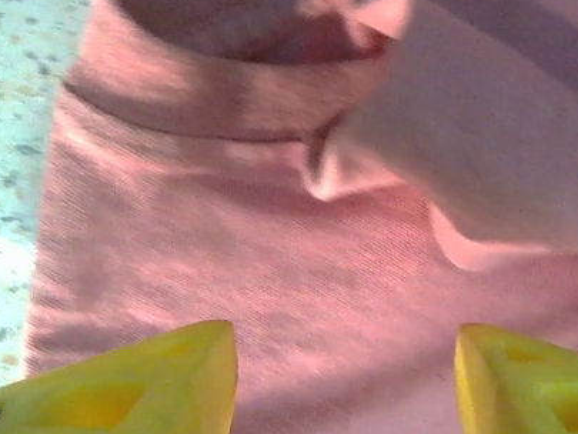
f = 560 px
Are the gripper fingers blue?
No, they're yellow.
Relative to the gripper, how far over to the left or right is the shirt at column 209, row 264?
Left by 0.032 m.
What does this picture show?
It shows a close view of a pink cloth garment on a light speckled surface, with two yellow gripper fingers in front of it.
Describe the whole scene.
A pink piece of fabric, which looks like a garment with a band along its edge, lies on a pale speckled surface. Part of it is folded over at the upper right, and there are some creases near the band. Two yellow gripper fingers reach in from the bottom corners.
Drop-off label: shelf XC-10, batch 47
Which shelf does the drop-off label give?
XC-10
